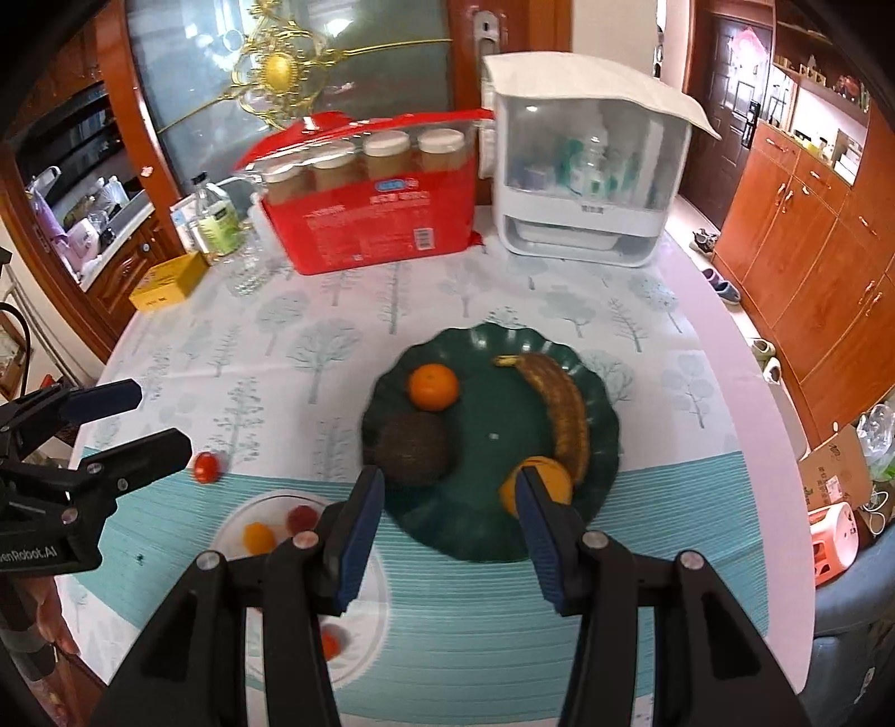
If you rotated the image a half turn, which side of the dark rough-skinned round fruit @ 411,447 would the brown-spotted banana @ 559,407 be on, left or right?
Left
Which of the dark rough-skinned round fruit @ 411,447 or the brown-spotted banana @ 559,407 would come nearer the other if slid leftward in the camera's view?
The brown-spotted banana
